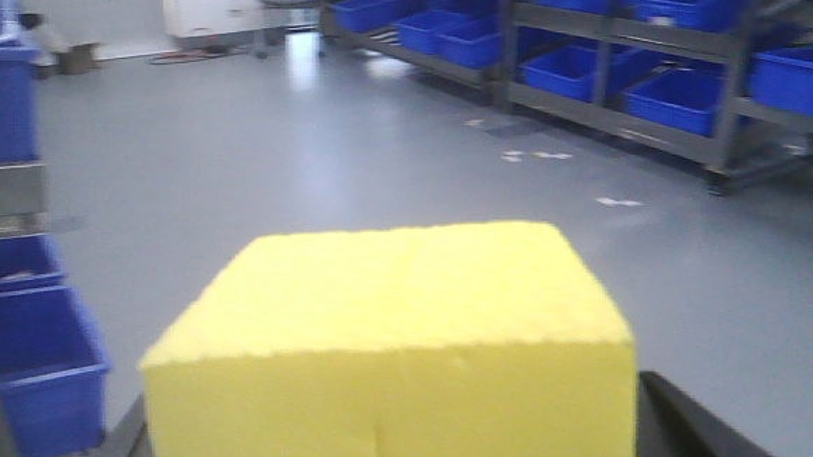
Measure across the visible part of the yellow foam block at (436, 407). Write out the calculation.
Real size ≈ 5.3 cm
Opposite edges: (145, 407), (636, 407)
Apparent size = 636 - 145 = 491 px
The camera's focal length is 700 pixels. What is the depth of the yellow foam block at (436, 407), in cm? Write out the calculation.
Depth = focal length × real size / apparent size = 700 × 5.3 / 491 = 7.6 cm
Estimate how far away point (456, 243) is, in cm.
9.6
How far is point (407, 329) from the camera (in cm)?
7.6
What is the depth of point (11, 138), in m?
0.931
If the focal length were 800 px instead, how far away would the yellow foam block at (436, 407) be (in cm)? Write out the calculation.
Depth = focal length × real size / apparent size = 800 × 5.3 / 491 = 8.6 cm
